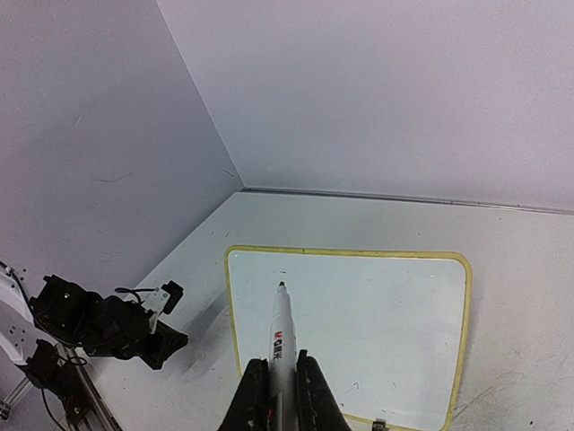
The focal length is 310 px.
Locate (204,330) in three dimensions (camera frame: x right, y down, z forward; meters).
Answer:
(-0.147, 0.221, 0.561)

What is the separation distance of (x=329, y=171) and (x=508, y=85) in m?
0.492

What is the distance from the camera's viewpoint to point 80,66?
62.1 centimetres

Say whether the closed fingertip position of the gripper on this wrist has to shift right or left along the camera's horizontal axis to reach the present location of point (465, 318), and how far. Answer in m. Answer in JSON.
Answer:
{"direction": "right", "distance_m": 0.167}

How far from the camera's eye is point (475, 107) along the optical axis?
1.500 ft

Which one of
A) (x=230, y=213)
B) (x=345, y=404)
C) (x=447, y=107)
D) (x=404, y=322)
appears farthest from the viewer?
(x=230, y=213)

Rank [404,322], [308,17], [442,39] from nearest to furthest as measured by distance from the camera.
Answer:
[404,322], [442,39], [308,17]

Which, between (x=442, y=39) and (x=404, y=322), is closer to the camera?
(x=404, y=322)

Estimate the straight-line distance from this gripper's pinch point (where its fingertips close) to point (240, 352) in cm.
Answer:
34.6

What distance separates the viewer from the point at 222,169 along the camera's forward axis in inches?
39.99

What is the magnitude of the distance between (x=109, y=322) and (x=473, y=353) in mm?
485

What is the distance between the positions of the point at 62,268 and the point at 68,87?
461mm

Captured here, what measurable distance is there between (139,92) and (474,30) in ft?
2.668

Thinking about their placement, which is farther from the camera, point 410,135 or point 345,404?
point 410,135

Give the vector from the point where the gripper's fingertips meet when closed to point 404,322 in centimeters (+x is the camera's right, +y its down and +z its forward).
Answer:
(12.0, 5.3, 18.3)

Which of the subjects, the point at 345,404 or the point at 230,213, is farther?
the point at 230,213

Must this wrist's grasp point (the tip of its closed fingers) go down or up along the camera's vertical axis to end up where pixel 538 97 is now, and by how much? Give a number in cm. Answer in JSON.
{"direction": "up", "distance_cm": 25.2}

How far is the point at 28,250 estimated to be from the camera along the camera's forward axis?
57.6 cm

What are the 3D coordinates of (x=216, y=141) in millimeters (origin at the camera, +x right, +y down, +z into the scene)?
(-209, -249, 986)

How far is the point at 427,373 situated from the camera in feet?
0.854

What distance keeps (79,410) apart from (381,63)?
908 mm

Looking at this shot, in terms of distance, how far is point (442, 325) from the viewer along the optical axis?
0.251 meters

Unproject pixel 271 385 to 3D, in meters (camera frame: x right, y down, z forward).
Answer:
(-0.003, 0.050, 0.082)

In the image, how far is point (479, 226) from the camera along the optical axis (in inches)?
19.67

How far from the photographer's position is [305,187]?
89.5 centimetres

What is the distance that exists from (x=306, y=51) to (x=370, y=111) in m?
0.189

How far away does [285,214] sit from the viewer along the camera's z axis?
2.617ft
